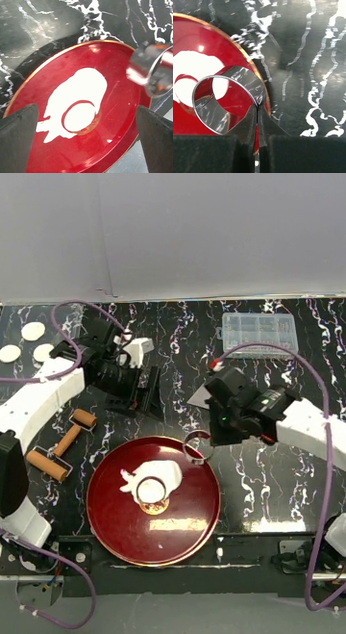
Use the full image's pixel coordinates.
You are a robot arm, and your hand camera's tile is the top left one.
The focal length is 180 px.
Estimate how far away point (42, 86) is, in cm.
26.1
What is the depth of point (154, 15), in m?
0.33
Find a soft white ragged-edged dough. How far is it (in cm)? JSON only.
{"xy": [82, 85], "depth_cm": 29.6}
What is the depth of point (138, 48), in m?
0.22
